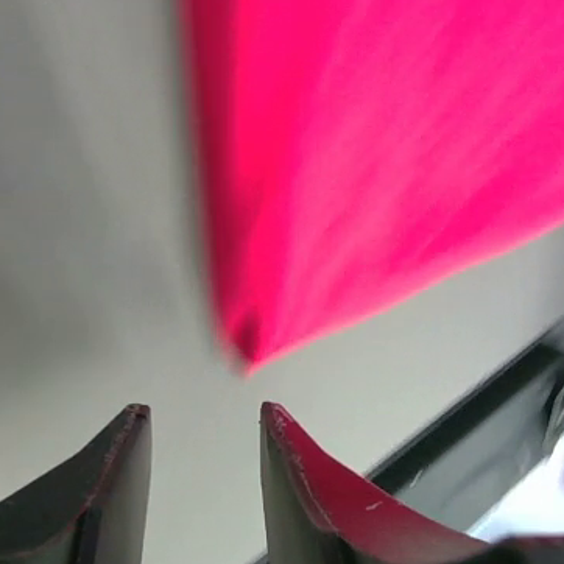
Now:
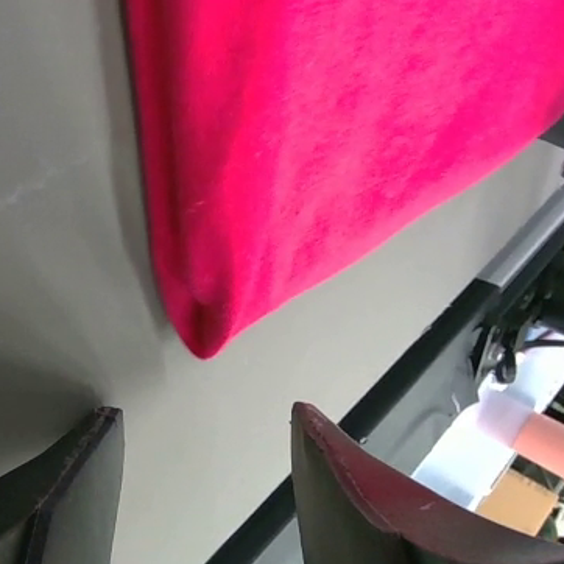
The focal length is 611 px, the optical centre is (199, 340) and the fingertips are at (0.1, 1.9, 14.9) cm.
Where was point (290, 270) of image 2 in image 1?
[325, 301]
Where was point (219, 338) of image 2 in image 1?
[258, 357]
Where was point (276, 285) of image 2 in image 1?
[311, 314]
